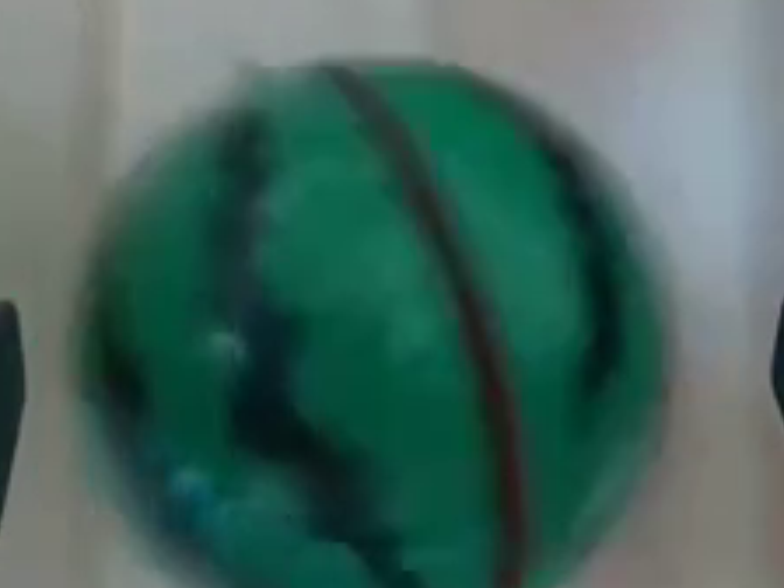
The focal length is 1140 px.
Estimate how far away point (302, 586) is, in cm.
9.7
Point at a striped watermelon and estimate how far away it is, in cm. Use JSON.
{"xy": [372, 316], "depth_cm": 9.6}
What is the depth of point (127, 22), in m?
0.159
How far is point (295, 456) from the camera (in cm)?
9.5
